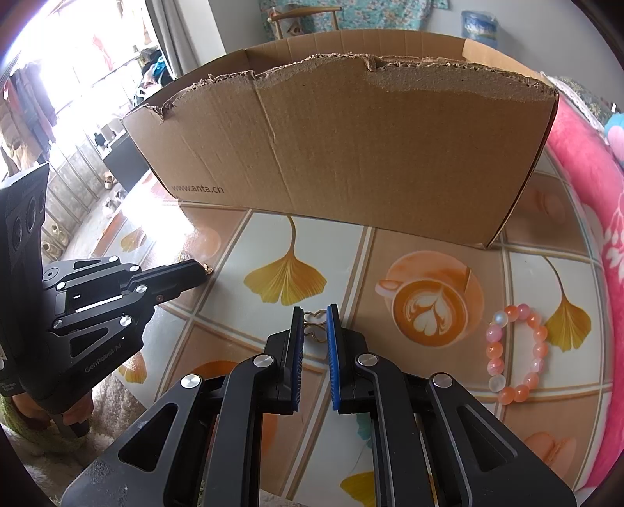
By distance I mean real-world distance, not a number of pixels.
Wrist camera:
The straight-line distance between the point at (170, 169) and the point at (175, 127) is 60 mm.
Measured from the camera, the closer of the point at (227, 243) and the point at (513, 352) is the point at (513, 352).
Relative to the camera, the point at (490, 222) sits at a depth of 110 mm.
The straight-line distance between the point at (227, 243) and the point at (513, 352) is 203 mm.
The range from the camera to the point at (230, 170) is 152 mm.
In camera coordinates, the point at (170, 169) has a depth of 173 mm.
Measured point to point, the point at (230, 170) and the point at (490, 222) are 169 mm apart.
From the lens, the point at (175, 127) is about 125 mm away.
